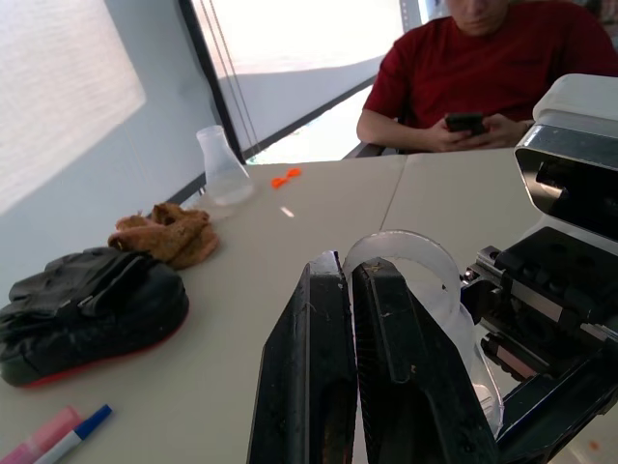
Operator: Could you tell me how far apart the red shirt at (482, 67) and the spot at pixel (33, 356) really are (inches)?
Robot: Looks like 43 inches.
